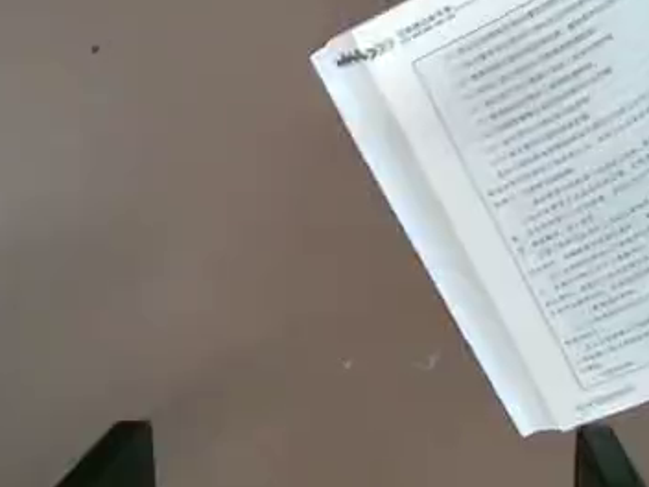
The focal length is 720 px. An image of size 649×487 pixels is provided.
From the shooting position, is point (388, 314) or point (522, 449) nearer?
point (388, 314)

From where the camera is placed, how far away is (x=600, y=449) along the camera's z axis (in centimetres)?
12.4

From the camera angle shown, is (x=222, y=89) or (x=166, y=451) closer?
(x=222, y=89)

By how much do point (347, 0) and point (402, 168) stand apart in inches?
3.21

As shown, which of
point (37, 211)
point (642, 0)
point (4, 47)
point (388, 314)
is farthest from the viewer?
point (388, 314)

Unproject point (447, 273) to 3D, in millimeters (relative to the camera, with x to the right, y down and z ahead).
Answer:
(63, 15, 361)

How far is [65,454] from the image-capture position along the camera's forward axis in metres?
0.381

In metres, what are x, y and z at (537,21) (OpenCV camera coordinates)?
(0.091, -0.095, 0.293)

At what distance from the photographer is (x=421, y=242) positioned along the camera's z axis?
358mm

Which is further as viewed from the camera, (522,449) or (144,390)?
(522,449)

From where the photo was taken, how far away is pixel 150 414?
1.237 feet

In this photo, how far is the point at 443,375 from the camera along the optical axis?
0.383m

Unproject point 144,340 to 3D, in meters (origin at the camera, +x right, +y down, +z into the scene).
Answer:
(-0.087, 0.047, 0.365)

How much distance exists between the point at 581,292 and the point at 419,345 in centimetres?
8.9

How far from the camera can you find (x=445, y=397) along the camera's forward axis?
387mm

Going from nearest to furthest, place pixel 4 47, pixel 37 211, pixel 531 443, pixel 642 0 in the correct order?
pixel 642 0, pixel 4 47, pixel 37 211, pixel 531 443

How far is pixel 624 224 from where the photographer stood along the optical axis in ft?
1.072

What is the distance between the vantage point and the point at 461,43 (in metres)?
0.299

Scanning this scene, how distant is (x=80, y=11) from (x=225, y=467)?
0.773ft

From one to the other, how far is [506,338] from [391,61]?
15.2 cm

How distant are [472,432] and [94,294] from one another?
0.690 feet

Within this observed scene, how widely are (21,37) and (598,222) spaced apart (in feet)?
0.892

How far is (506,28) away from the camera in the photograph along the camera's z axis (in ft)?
0.966
